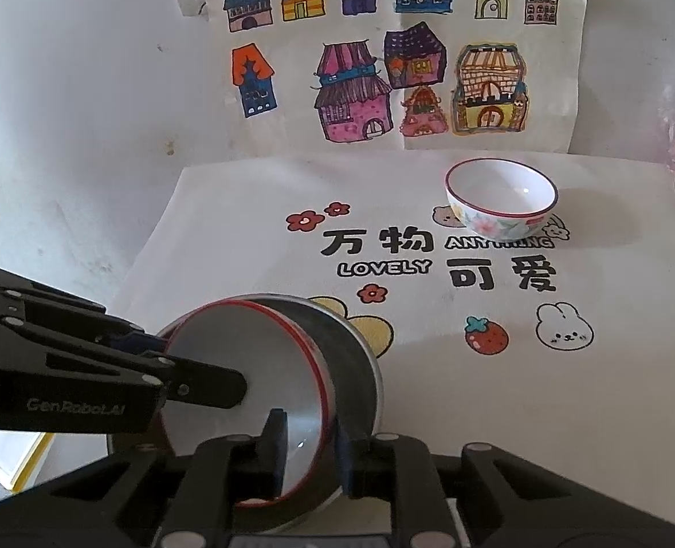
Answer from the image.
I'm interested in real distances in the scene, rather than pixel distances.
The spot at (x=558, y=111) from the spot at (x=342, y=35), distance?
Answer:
0.238 m
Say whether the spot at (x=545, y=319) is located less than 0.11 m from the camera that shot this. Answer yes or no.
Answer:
No
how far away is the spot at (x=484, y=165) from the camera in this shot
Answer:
0.338 m
